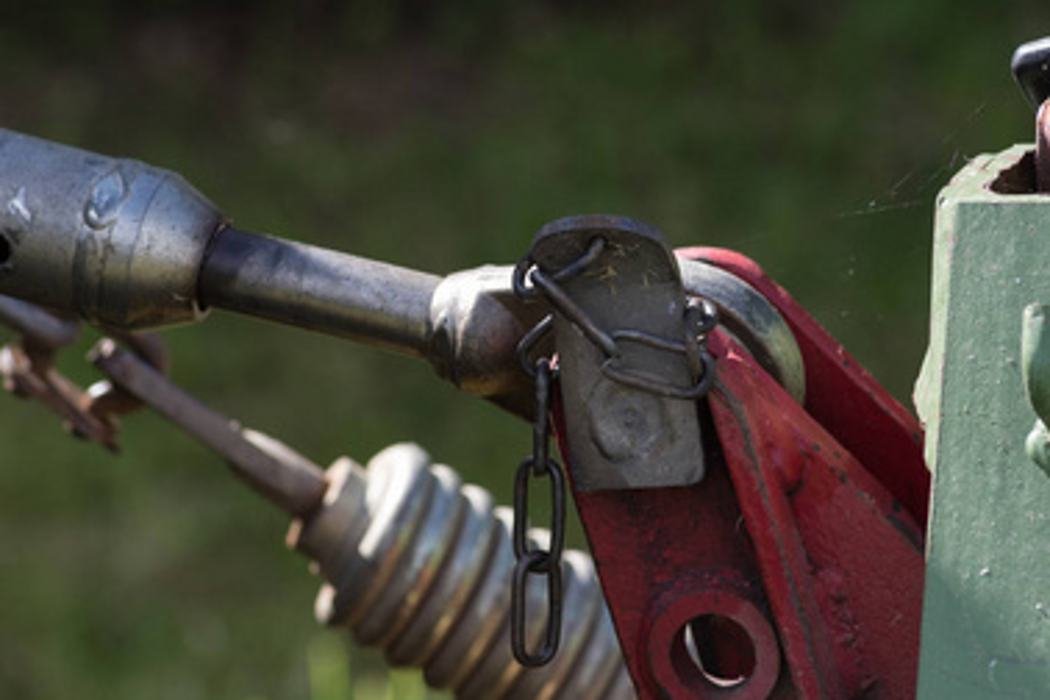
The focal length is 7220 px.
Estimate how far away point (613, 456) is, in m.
2.218
